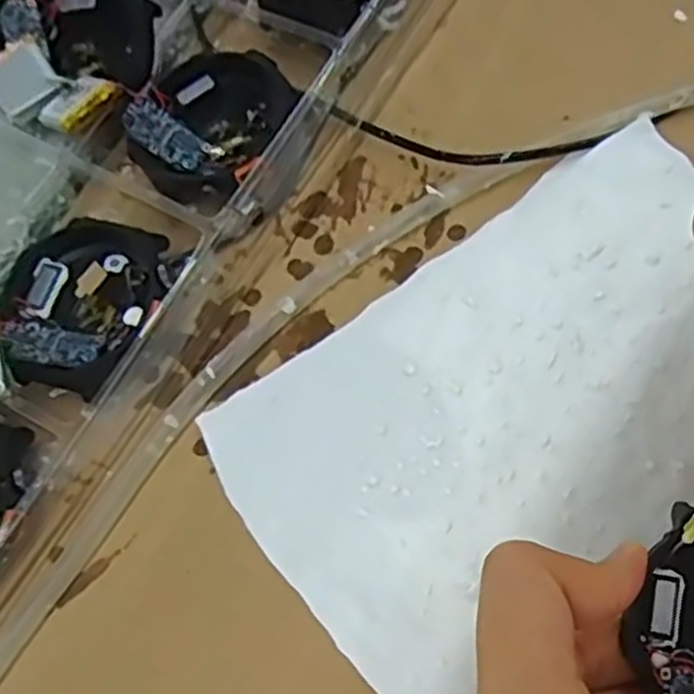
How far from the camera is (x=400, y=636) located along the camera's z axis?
19.3cm

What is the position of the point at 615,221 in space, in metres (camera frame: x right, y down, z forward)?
(0.081, -0.037, 0.231)

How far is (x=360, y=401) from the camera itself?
22.5 centimetres

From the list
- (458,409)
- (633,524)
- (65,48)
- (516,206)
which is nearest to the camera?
(633,524)

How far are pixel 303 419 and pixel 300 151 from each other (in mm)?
92

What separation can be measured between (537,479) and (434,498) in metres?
0.03

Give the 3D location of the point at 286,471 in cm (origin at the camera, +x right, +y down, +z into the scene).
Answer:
(-1.6, 3.6, 22.0)

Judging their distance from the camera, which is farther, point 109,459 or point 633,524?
point 109,459

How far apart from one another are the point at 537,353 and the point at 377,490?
2.39 inches

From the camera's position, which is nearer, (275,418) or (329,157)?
(275,418)

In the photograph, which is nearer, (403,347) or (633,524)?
(633,524)

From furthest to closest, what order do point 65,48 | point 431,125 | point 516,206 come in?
point 65,48 → point 431,125 → point 516,206

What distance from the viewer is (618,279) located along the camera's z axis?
0.733 ft

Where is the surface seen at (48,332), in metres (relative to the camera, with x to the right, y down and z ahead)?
(-0.084, -0.002, 0.243)

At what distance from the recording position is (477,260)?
236 mm

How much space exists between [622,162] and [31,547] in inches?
8.21

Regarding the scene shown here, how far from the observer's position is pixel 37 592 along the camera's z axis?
0.728ft

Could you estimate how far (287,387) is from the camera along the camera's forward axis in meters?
0.23

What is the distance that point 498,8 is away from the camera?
28.5cm

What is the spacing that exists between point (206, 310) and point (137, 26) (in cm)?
10.3

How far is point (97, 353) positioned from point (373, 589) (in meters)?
0.10

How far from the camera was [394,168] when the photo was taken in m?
0.26

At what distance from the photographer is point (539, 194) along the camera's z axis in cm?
24.3
